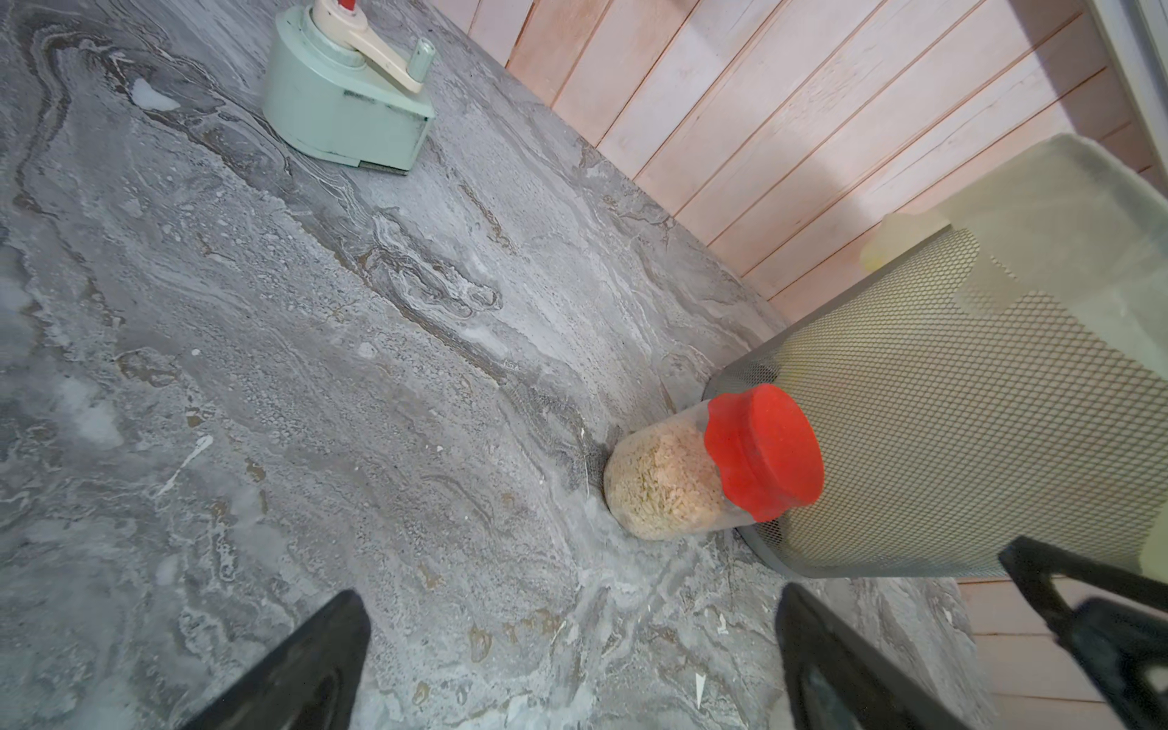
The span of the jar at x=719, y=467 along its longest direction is thirteen centimetres.
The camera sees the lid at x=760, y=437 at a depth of twenty centimetres.
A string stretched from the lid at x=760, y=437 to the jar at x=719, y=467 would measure three centimetres.
